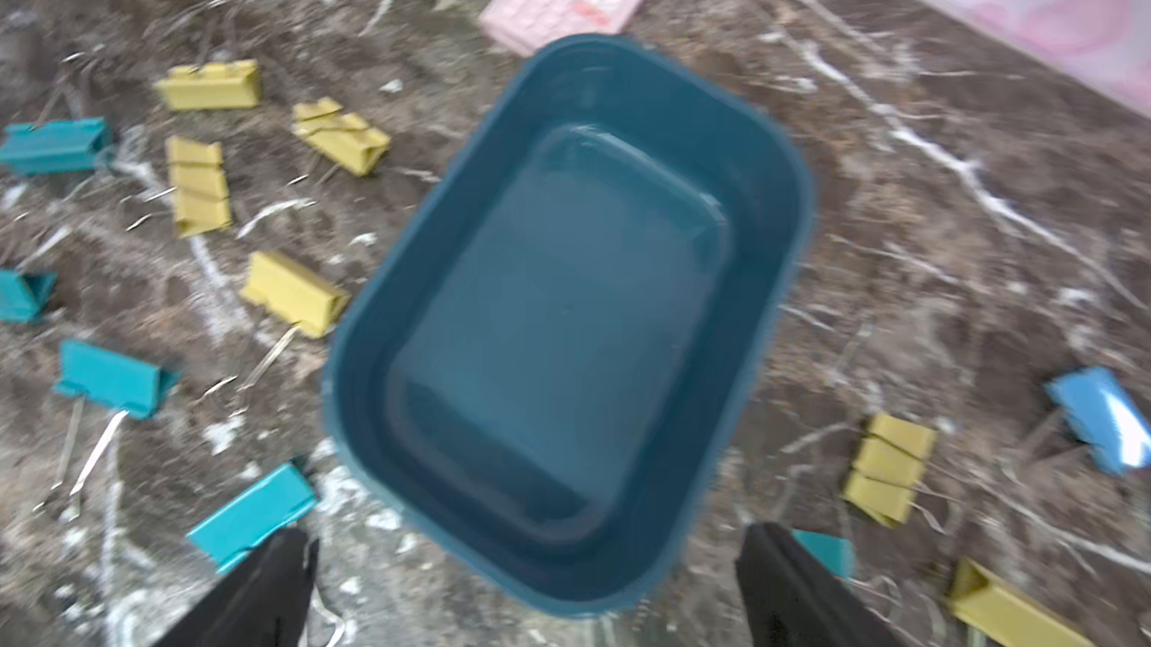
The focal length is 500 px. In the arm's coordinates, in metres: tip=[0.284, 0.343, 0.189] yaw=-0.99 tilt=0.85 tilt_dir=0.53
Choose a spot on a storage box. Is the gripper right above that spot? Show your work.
Storage box: at (554, 319)
Spot straight below the gripper: (501, 517)
Offset right in the picture ≈ 0.028 m
Offset up in the picture ≈ 0.096 m
Picture right, in the arm's axes = (cos(yaw), sin(yaw)) = (cos(-0.99), sin(-0.99)) = (0.549, -0.836)
Picture up, in the arm's axes = (-sin(yaw), cos(yaw)) = (0.836, 0.549)
Move = offset right * picture right + offset up * picture up = 0.028 * (0.549, -0.836) + 0.096 * (0.836, 0.549) = (0.096, 0.029) m
New position = tip + move = (0.284, 0.343) + (0.096, 0.029) = (0.380, 0.372) m
Distance to move = sqrt(0.096^2 + 0.029^2) = 0.100 m
Lined up (within 0.02 m)? 0.100 >= 0.02, so no
